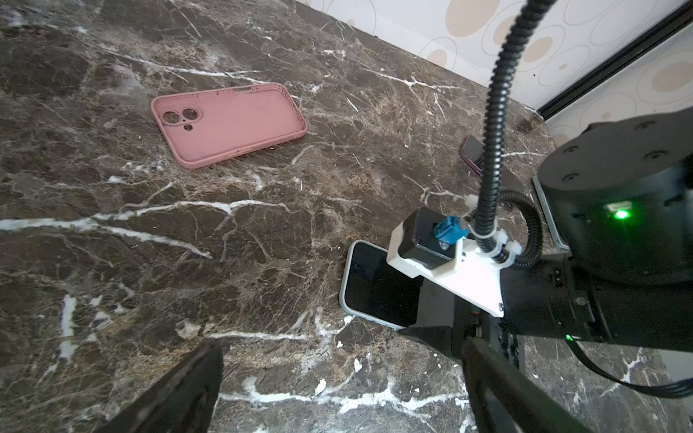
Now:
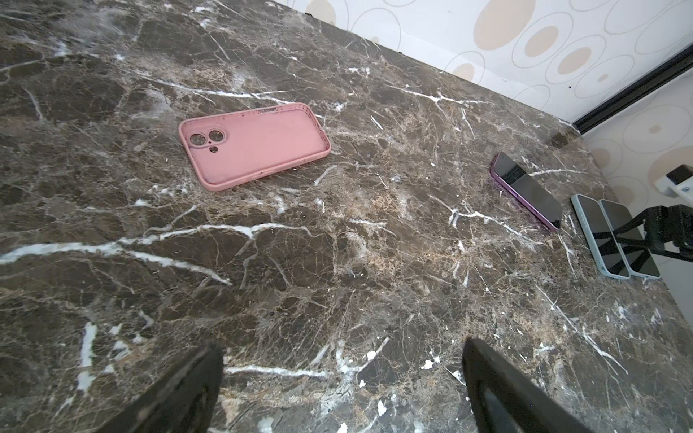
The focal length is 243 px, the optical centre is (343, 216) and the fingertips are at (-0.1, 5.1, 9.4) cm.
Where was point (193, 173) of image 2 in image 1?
[168, 151]
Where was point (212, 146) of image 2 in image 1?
[186, 124]
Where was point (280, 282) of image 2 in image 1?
[260, 255]
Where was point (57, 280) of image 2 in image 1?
[31, 254]
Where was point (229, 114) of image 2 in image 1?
[203, 92]
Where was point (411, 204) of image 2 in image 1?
[385, 183]
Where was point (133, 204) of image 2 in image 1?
[106, 180]
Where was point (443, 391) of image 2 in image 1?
[414, 349]
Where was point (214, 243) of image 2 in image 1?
[192, 219]
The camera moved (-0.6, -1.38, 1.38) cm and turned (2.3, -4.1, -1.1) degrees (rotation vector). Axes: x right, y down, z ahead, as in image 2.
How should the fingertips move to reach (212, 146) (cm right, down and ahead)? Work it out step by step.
Match in image 1: (186, 124)
Lens distortion: small, but non-square pixels can throw off triangulation
Estimated depth ≈ 24.8 cm
Right of the camera ≈ -13.4 cm
Down from the camera ≈ -6.7 cm
Offset = (right, down, depth) − fingertips = (-13.4, -6.7, 24.8) − (-0.1, 5.1, 9.4) = (-13.3, -11.8, 15.4) cm
If I closed now, would that point be between the fingertips? no
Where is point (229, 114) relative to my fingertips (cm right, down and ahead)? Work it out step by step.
Match in image 1: (203, 92)
Lens distortion: small
With the camera's turn undone = (203, 92) rotated by (-2.3, 4.1, 1.1) degrees = (230, 106)
Shift in y = 106 − 114 = -8 px, too small to triangulate
Estimated depth ≈ 26.3 cm
Right of the camera ≈ -12.3 cm
Down from the camera ≈ -10.3 cm
Offset = (right, down, depth) − fingertips = (-12.3, -10.3, 26.3) − (-0.1, 5.1, 9.4) = (-12.2, -15.4, 16.9) cm
If I closed now, would that point be between the fingertips? no
